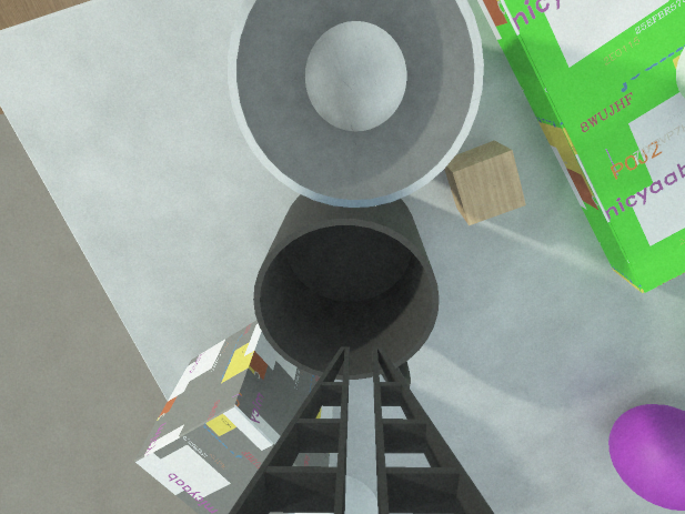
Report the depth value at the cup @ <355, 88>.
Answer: The depth of the cup @ <355, 88> is 228 mm.
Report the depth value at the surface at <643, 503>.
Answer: The depth of the surface at <643, 503> is 358 mm.
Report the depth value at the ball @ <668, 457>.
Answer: The depth of the ball @ <668, 457> is 263 mm.
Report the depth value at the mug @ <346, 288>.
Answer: The depth of the mug @ <346, 288> is 278 mm.
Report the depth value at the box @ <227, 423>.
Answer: The depth of the box @ <227, 423> is 217 mm.
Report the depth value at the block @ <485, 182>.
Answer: The depth of the block @ <485, 182> is 219 mm.
